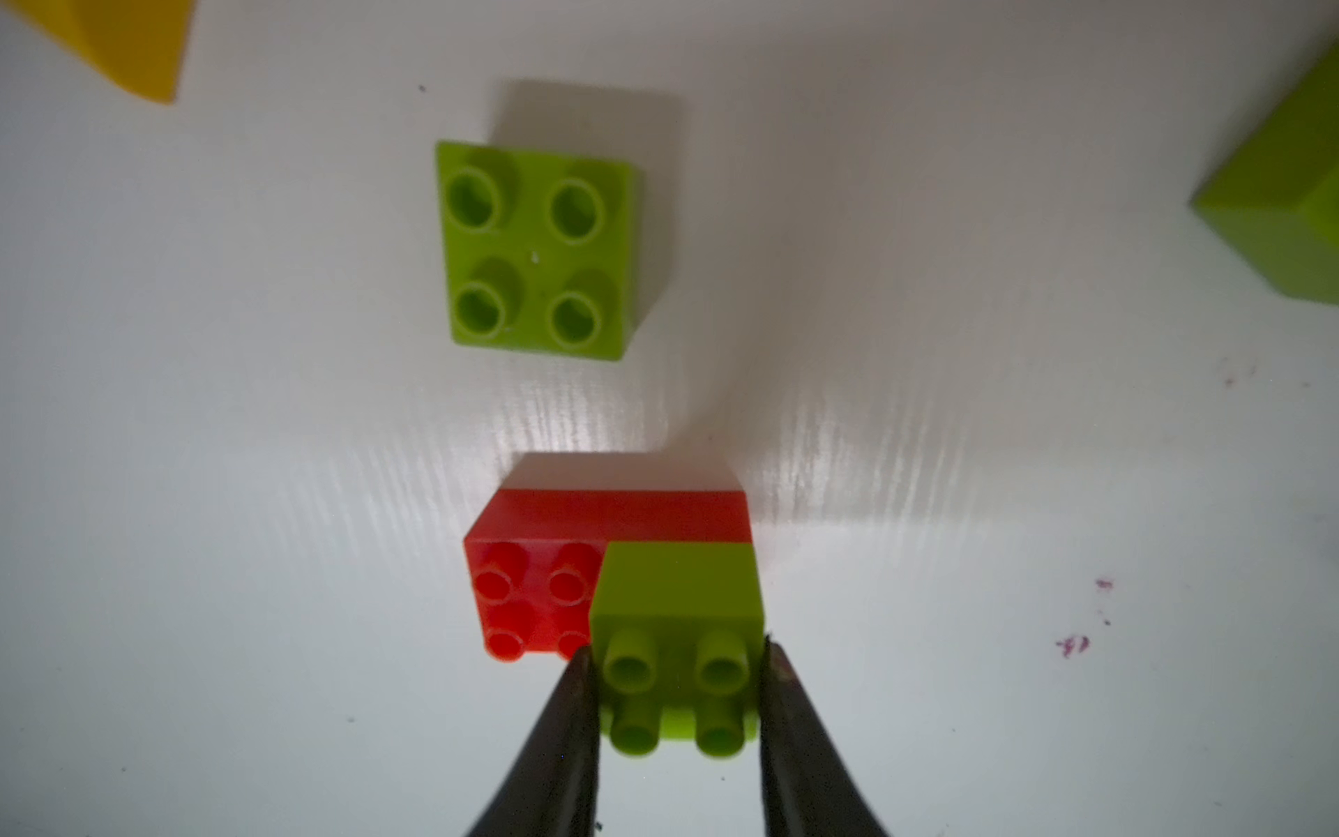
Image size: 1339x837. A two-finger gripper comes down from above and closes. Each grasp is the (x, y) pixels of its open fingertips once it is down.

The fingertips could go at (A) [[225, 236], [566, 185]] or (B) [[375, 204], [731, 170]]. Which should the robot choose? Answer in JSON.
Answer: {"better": "B", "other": "finger_hits_object"}

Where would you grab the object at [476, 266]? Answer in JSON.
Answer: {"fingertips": [[418, 243], [693, 263]]}

